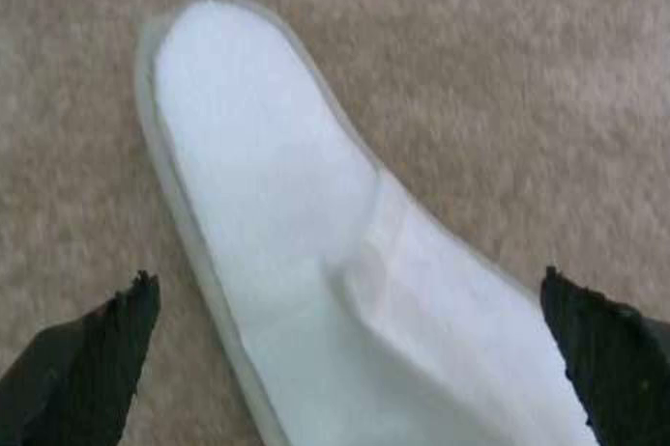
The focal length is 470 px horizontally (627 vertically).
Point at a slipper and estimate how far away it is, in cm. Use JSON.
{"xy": [353, 351], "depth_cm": 15.5}
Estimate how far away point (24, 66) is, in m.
0.24
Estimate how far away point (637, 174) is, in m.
0.23
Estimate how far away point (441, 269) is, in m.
0.17
